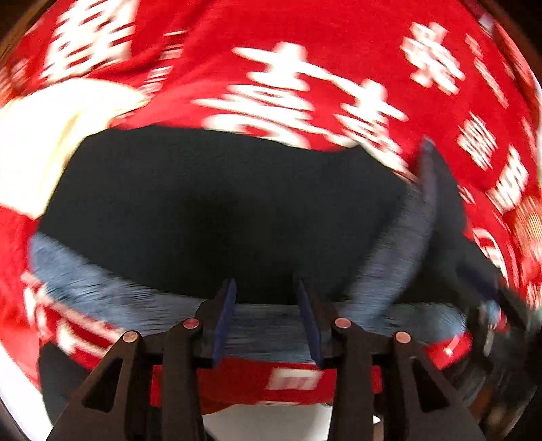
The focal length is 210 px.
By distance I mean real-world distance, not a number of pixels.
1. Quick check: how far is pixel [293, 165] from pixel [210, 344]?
163 mm
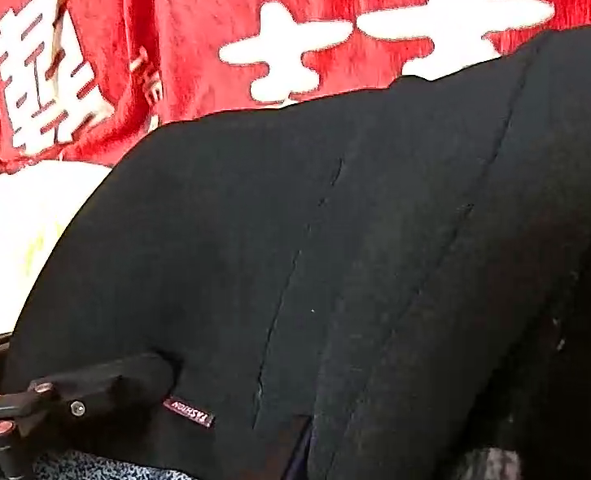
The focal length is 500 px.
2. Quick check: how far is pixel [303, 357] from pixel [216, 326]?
41 mm
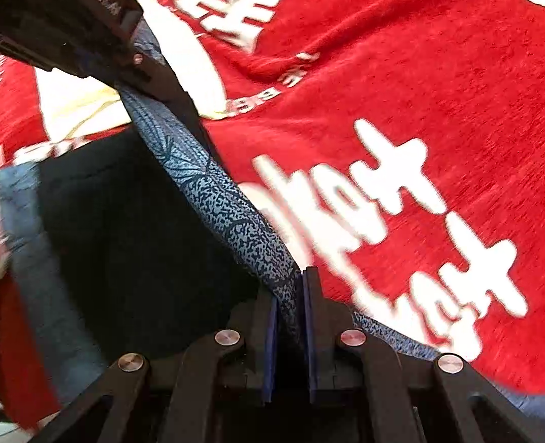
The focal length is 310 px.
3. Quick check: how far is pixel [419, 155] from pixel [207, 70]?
364 mm
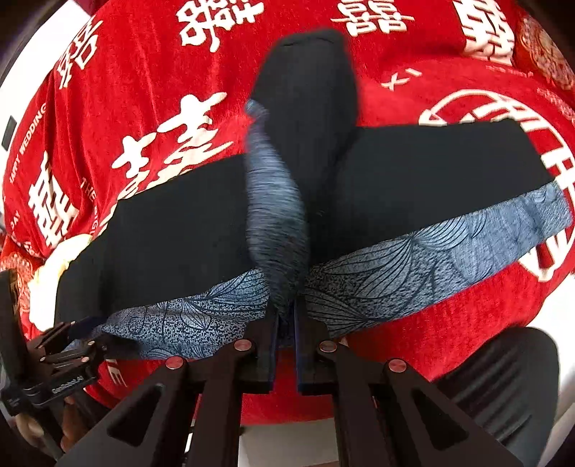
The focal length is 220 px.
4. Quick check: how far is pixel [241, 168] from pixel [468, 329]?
218 mm
